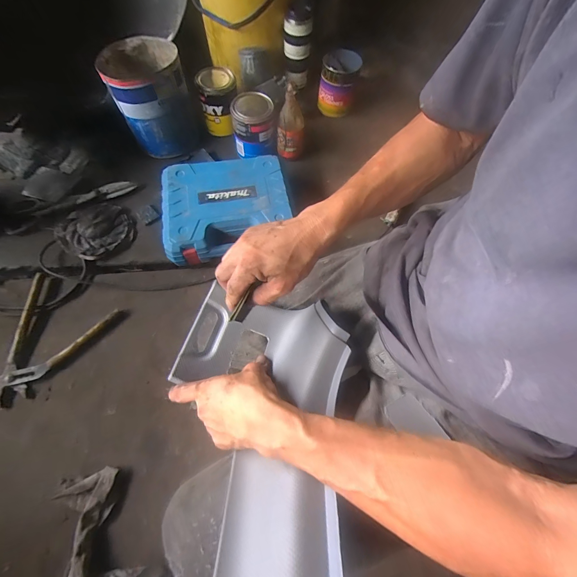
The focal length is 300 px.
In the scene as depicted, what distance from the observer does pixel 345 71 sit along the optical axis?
781mm

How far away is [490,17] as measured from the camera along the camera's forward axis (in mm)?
237

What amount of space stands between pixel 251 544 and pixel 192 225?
1.746 ft

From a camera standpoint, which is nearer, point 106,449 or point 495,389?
point 495,389

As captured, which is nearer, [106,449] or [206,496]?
[206,496]

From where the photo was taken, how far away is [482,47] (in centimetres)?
25.2

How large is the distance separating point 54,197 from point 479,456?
2.956 feet

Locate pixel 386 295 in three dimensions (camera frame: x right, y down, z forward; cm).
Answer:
(12.1, 0.8, 37.4)

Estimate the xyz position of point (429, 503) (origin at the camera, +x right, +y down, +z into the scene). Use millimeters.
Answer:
(98, 149, 210)

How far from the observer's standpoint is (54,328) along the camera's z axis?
1.948 ft

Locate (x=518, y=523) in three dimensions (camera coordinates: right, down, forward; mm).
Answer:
(144, 147, 189)

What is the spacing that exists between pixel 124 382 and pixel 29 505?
0.214 m

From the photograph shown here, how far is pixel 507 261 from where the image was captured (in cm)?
24.2

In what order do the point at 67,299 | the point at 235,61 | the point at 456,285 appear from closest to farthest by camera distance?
1. the point at 456,285
2. the point at 67,299
3. the point at 235,61

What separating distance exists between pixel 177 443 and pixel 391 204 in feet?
1.700

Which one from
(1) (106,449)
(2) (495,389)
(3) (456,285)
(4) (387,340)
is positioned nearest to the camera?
(2) (495,389)

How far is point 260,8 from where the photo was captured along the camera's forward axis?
0.712 meters

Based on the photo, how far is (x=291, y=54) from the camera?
32.04 inches

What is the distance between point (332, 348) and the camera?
0.360 metres

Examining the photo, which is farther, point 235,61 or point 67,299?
point 235,61

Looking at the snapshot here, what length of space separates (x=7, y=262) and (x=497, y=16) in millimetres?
892

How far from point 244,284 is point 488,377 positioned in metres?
0.230

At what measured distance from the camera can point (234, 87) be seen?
74.0cm
